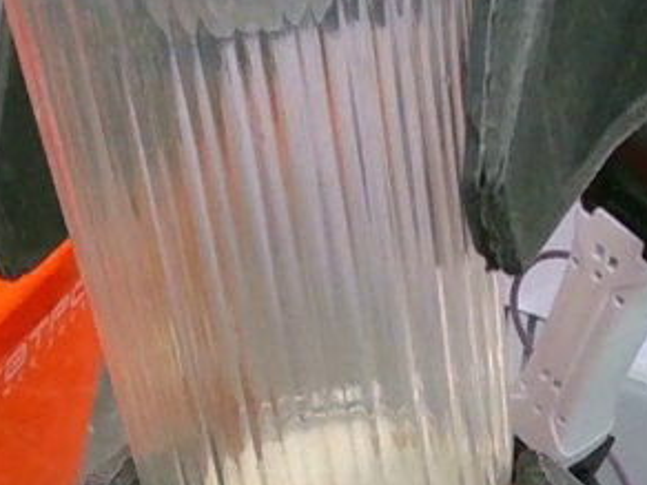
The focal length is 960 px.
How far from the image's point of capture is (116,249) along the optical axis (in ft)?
0.33

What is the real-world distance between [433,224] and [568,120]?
0.070ft

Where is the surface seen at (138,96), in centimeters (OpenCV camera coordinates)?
(-1.7, -1.3, 9.3)

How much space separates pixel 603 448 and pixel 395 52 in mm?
592

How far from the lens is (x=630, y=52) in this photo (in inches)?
5.08

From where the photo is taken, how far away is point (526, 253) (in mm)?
101

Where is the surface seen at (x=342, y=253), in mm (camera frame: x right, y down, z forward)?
(2, 1, 97)

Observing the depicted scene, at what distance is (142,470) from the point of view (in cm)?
11.3

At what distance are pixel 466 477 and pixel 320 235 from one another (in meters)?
0.04

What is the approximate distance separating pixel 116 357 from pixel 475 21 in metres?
0.05

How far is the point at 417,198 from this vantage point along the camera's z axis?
0.322 ft

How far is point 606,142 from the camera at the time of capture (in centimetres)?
11.9

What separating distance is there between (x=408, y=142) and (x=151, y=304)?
3.1 centimetres

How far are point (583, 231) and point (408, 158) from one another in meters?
0.44

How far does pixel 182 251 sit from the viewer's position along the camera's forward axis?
0.318 feet

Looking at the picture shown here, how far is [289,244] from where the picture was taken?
0.10 meters

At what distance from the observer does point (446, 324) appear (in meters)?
0.10

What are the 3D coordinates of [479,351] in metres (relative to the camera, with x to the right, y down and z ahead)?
(0.018, 0.013, 0.109)
